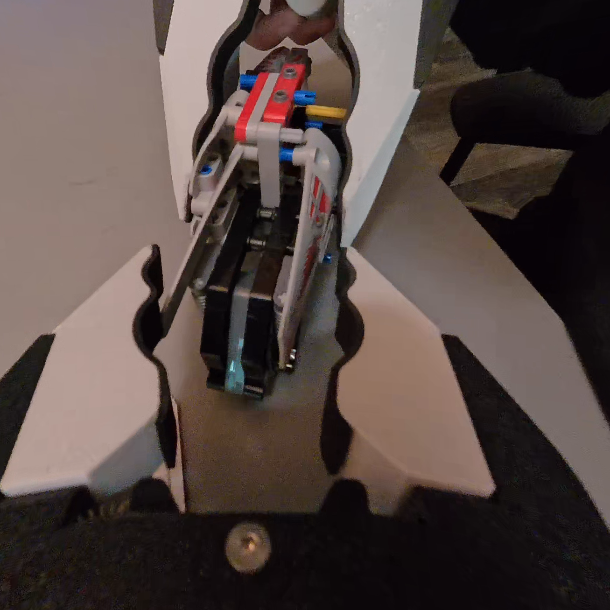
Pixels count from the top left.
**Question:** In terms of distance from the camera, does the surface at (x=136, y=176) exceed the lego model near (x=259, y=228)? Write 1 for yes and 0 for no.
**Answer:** 1

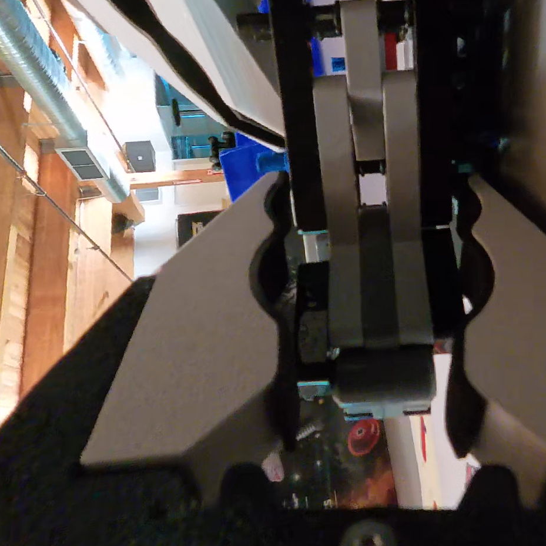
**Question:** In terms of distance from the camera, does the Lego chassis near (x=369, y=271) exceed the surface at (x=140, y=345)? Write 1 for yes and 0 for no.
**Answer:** 1

